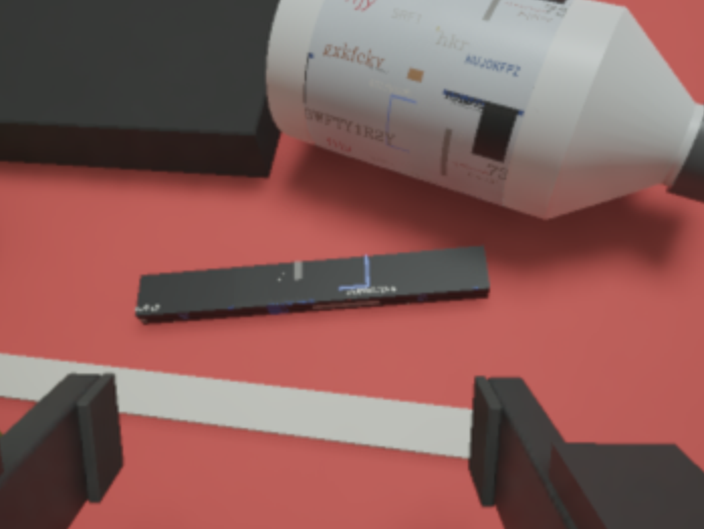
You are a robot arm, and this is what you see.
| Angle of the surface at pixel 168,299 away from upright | 90° |
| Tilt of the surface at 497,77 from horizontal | 36° |
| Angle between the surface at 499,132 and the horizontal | 60° |
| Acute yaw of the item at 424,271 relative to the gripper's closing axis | 2° |
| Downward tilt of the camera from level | 59° |
